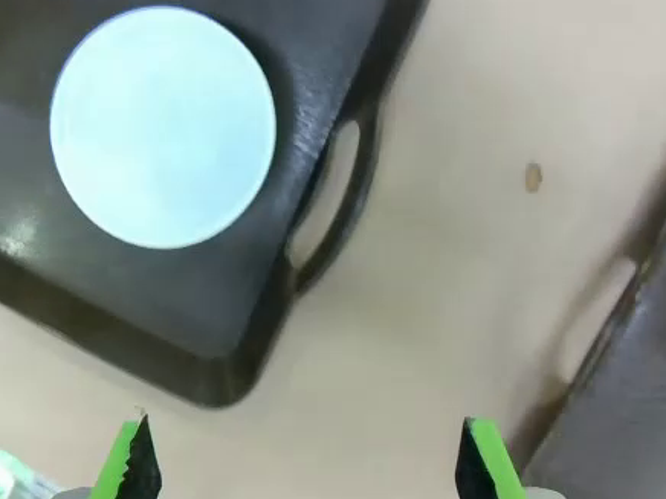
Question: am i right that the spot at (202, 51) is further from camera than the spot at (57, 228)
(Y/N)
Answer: N

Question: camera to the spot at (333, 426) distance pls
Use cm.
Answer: 34.2 cm

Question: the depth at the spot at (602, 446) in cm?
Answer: 32.3 cm

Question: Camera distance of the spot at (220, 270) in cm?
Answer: 31.9 cm

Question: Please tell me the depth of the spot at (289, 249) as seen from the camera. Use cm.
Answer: 30.9 cm

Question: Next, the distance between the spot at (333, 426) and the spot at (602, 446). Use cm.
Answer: 18.1 cm

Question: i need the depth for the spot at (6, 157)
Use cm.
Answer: 31.3 cm

